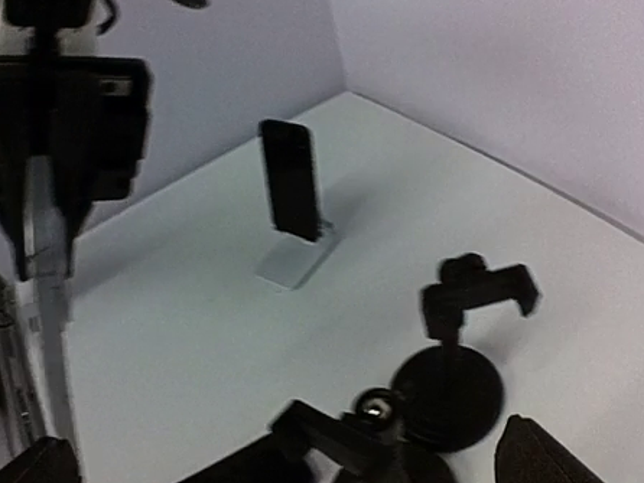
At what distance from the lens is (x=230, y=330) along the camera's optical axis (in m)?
0.570

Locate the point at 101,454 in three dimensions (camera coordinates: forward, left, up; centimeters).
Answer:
(47.0, 23.4, -23.6)

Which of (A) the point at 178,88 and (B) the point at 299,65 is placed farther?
(B) the point at 299,65

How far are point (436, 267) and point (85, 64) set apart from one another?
46.6 centimetres

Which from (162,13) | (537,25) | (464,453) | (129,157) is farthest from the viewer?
(162,13)

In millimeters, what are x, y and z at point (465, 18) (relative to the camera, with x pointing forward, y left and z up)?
(623, -205, 306)

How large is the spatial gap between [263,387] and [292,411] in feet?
0.840

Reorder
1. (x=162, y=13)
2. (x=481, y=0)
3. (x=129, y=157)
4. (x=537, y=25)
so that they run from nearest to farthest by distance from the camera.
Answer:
(x=129, y=157), (x=537, y=25), (x=481, y=0), (x=162, y=13)

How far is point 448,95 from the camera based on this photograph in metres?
0.751

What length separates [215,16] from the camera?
2.456 feet

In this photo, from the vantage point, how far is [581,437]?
15.61 inches

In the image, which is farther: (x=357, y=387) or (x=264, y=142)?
(x=264, y=142)

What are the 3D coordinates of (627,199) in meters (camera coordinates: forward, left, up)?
(0.562, -0.397, 0.049)

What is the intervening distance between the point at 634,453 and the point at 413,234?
37.4 cm

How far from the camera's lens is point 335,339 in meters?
0.536

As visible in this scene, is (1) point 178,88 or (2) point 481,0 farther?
(1) point 178,88

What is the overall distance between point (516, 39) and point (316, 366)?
1.553ft

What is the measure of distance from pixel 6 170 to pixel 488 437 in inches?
17.04

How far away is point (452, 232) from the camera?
24.39 inches

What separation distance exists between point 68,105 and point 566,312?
0.508 metres

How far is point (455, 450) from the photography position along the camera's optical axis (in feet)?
1.367

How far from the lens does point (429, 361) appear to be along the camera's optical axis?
0.478 m

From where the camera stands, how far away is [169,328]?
0.589m
